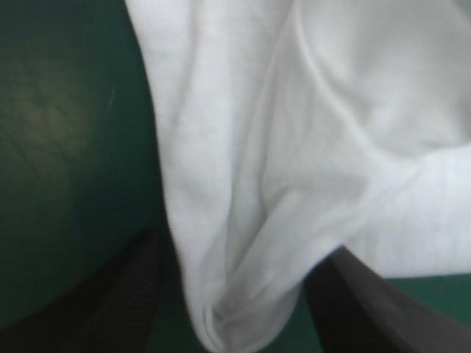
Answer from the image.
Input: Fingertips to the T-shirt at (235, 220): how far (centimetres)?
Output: roughly 1.1 cm
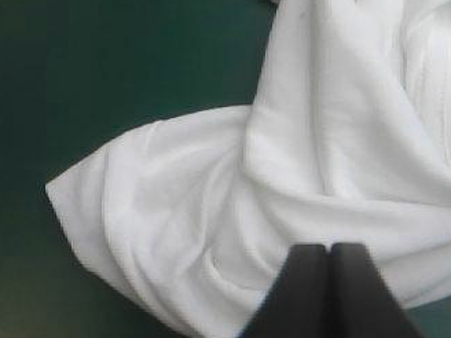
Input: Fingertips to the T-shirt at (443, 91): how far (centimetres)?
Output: roughly 13.0 cm
